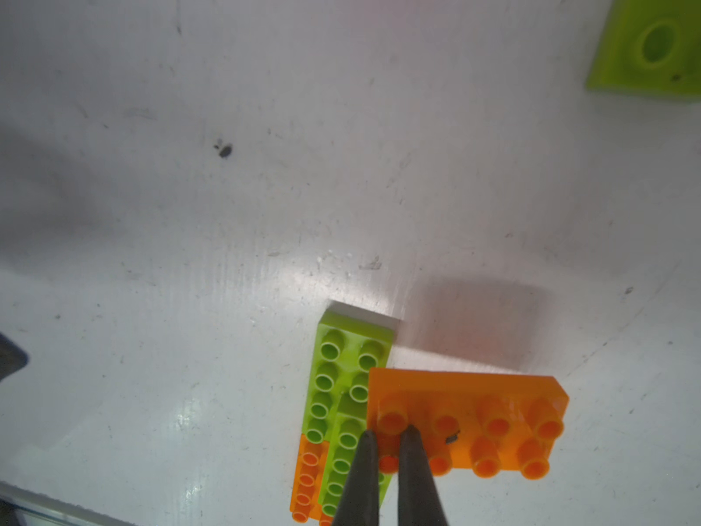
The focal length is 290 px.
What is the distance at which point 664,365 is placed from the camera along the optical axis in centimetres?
11.9

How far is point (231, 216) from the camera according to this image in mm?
120

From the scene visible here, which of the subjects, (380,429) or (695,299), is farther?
(695,299)

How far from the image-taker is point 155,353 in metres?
0.152

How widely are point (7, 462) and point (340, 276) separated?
0.283m

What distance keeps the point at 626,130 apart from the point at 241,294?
0.151 meters

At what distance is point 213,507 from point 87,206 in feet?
0.620

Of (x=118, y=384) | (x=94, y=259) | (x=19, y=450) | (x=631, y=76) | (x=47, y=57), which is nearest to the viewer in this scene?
(x=631, y=76)

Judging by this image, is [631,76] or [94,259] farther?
[94,259]

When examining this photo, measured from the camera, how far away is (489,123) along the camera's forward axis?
0.097m

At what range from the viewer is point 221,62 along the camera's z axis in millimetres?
101

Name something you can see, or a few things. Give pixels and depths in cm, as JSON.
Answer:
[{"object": "lime brick", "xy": [674, 49], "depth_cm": 7.5}]

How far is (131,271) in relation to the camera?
0.447ft

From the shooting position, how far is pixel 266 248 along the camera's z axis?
123 millimetres

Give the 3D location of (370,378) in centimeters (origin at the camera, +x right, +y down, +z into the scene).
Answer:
(0.7, 3.6, 9.8)

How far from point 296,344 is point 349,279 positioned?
42 millimetres

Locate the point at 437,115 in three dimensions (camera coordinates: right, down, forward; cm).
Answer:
(2.9, -4.5, 9.8)

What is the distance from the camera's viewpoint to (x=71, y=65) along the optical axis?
10.7 centimetres
